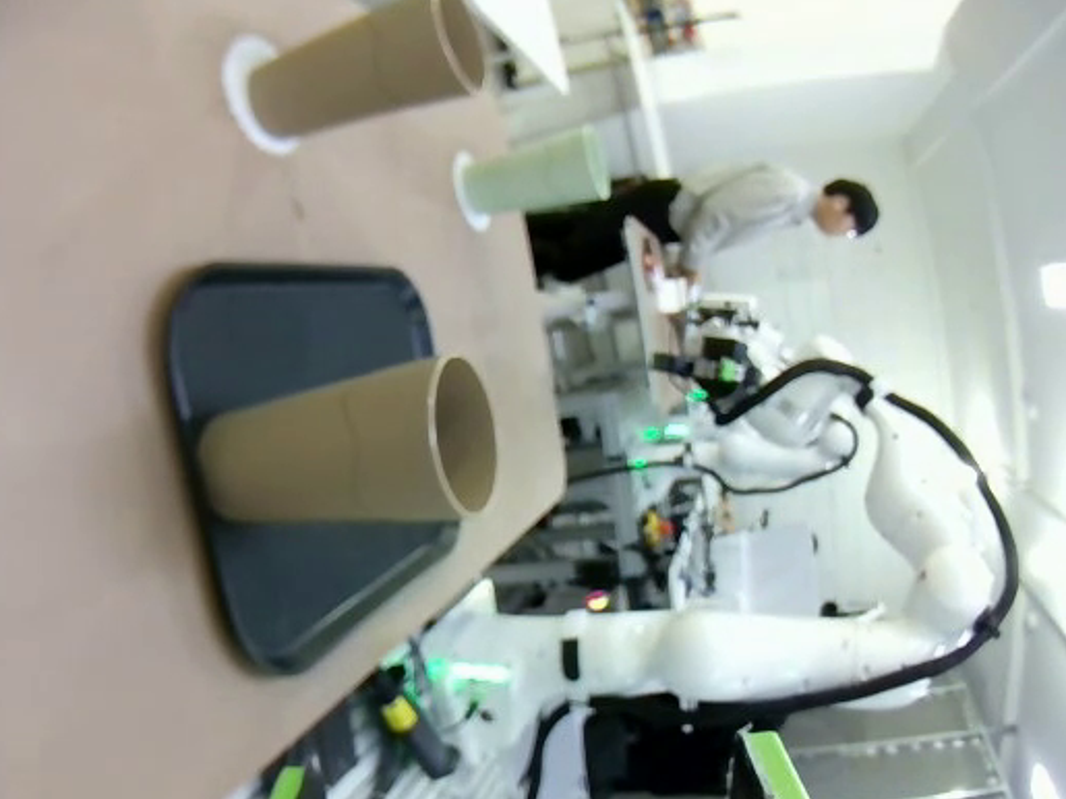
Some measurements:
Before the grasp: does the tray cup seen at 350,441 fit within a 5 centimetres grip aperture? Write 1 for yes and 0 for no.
0
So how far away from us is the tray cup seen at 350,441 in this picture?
about 36.3 centimetres
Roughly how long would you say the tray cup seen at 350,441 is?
about 17.0 centimetres
